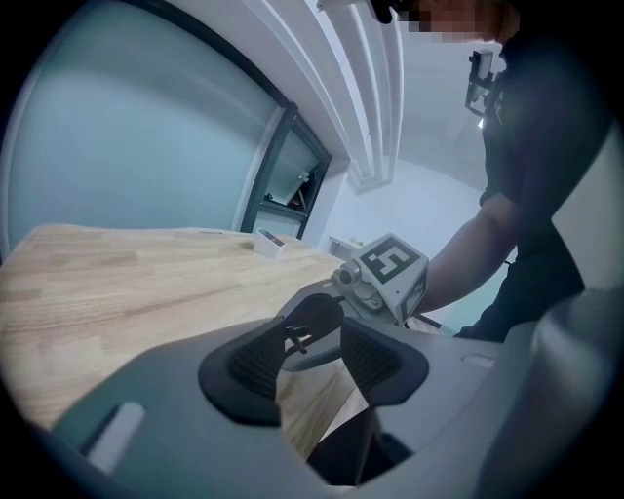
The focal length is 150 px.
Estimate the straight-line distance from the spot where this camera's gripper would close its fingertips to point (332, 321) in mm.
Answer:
85

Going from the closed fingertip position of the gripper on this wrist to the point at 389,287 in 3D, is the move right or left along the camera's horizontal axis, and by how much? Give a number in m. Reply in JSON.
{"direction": "right", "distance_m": 0.068}

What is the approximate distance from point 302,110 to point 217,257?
1465 mm

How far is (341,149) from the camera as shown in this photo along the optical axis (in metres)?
1.619

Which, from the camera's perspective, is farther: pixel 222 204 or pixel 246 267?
pixel 222 204

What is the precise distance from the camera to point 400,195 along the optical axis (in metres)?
2.449

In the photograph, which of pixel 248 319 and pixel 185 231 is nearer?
pixel 248 319

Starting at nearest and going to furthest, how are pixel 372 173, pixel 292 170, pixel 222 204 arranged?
1. pixel 222 204
2. pixel 292 170
3. pixel 372 173

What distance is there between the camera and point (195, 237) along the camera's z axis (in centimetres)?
49.1

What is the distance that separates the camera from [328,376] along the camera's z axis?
0.194 metres

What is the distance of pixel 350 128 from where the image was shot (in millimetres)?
1379

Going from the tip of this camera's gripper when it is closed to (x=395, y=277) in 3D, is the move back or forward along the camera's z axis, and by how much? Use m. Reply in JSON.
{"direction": "forward", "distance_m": 0.026}

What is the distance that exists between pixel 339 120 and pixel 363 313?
1746 millimetres

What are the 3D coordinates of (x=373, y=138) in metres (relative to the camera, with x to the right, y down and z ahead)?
(0.769, -1.352, 1.505)

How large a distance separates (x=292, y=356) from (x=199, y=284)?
284 millimetres

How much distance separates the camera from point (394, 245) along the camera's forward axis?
0.163 m

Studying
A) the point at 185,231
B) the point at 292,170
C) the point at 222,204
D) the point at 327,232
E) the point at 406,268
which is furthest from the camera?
the point at 327,232

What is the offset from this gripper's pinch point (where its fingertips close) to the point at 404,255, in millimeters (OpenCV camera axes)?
(93, -44, 36)

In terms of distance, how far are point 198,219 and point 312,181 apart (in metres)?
1.531

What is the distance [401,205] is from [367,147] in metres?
1.306

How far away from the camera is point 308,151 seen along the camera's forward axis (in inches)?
64.89

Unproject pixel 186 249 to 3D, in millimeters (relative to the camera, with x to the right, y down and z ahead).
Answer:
(-400, 5, 386)

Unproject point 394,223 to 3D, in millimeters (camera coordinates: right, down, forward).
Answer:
(1531, -442, 2510)

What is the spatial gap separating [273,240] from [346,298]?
54.4cm

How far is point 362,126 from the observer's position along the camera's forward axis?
133.9 cm

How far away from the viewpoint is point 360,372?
69mm

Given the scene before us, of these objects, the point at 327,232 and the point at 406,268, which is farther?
the point at 327,232
